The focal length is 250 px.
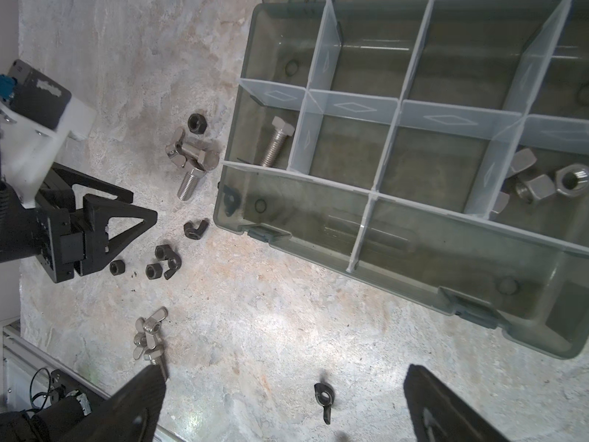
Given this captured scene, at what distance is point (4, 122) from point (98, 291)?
327 millimetres

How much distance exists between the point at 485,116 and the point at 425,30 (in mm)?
70

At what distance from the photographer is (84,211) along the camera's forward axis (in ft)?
0.718

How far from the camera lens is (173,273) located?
0.333 m

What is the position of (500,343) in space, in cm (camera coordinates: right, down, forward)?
(17.5, 9.8, 21.4)

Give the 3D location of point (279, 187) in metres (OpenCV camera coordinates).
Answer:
(-0.018, -0.033, 0.282)

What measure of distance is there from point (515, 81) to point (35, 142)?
364 millimetres

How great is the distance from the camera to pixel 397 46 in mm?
237

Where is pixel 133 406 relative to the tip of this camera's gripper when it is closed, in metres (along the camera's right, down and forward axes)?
(-0.043, -0.004, -0.022)

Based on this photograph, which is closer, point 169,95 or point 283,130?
point 283,130

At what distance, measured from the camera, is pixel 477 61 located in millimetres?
218

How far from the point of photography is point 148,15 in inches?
13.75

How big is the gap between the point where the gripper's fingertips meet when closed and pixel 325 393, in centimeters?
21.2

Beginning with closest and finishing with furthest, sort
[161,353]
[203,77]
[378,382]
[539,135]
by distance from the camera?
[539,135] < [378,382] < [203,77] < [161,353]

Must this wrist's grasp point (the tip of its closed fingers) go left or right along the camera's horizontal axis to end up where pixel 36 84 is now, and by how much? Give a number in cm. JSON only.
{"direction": "left", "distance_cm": 17.5}

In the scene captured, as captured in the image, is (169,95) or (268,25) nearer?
(268,25)

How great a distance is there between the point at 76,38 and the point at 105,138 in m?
0.165

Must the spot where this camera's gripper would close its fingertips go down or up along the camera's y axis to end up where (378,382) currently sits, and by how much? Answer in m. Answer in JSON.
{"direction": "down", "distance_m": 0.098}

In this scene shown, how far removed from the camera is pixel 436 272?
0.228m

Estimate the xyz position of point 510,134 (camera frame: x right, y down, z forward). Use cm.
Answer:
(14.0, -5.2, 17.2)

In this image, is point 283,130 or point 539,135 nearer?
point 539,135

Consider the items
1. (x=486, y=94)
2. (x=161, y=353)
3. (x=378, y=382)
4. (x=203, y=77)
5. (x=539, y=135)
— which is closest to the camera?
(x=539, y=135)

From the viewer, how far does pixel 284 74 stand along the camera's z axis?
0.907 ft

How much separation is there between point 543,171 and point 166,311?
435mm

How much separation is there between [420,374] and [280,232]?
19.8cm

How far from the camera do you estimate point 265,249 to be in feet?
0.955

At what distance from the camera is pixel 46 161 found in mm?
187
